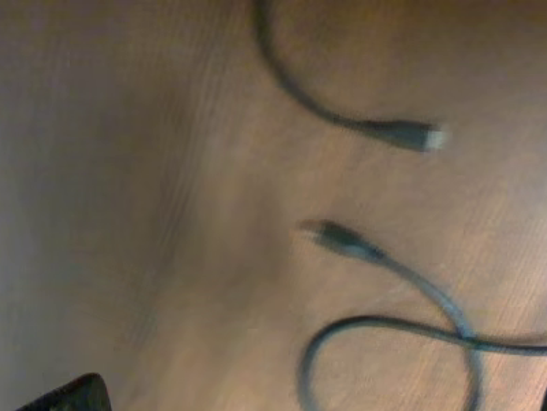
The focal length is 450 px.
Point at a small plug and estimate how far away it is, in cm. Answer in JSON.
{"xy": [330, 234], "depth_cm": 28.9}
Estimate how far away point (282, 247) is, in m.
0.301
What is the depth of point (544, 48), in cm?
23.3
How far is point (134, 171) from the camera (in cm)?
33.2
